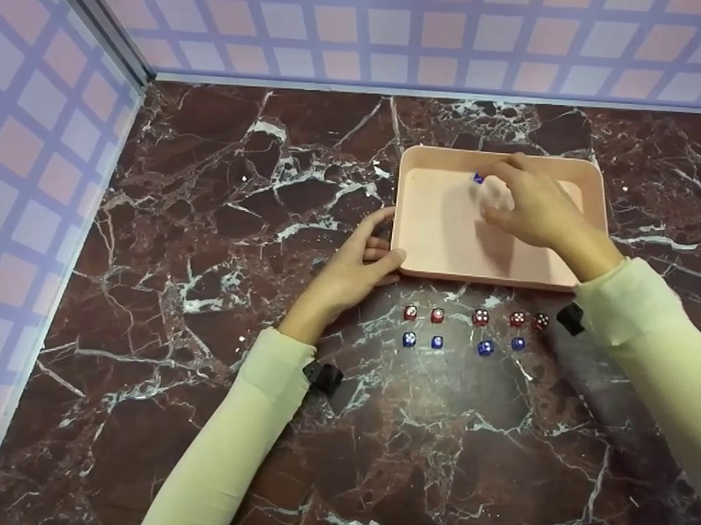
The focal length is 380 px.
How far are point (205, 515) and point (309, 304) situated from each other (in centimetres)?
20.6

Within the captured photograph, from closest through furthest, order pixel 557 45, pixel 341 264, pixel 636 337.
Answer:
1. pixel 636 337
2. pixel 341 264
3. pixel 557 45

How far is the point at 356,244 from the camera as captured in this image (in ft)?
1.47

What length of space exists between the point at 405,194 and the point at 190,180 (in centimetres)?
31.7

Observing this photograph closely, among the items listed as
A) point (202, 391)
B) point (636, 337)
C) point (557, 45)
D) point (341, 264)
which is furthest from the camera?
point (557, 45)

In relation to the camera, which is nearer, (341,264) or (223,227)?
(341,264)

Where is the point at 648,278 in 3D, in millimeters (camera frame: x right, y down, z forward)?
(266, 15, 321)

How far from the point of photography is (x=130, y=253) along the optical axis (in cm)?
54.8

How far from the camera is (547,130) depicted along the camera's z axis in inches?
22.49

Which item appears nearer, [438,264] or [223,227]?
[438,264]

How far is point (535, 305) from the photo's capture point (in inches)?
18.49

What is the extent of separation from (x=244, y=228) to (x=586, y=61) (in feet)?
1.84

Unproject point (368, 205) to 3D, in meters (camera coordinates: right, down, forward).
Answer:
(0.027, -0.082, 0.549)

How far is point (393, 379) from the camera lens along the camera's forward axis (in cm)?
45.4

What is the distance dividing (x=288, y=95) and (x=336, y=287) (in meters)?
0.38

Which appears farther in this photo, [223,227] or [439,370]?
[223,227]

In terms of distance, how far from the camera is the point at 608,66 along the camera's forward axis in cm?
55.5

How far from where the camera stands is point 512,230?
0.42 meters

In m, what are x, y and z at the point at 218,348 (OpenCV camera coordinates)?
(-0.162, 0.107, 0.488)

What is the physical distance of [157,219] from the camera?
566 mm

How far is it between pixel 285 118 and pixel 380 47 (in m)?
0.18

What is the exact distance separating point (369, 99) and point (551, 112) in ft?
0.95

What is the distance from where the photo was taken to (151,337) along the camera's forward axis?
50.0cm
